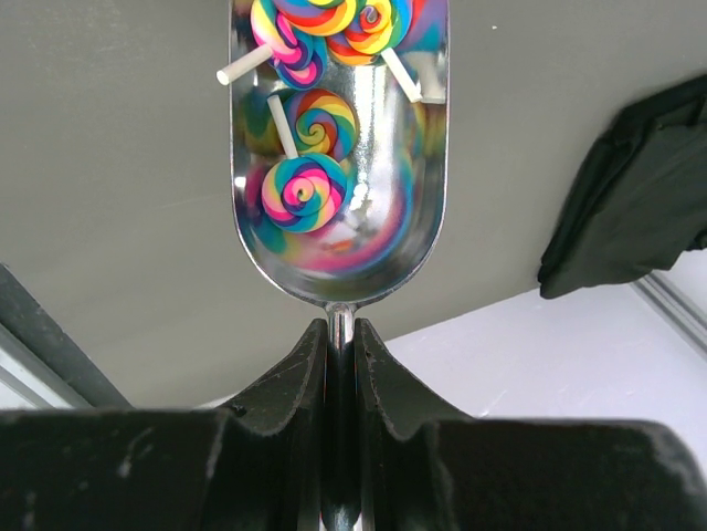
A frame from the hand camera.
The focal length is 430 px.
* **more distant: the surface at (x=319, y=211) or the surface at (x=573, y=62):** surface at (x=573, y=62)
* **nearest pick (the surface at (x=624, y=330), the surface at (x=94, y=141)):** surface at (x=94, y=141)
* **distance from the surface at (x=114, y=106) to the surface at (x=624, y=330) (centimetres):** 62.6
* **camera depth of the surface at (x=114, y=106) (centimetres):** 22.2
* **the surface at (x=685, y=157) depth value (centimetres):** 38.6
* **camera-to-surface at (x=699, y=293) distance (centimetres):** 57.7
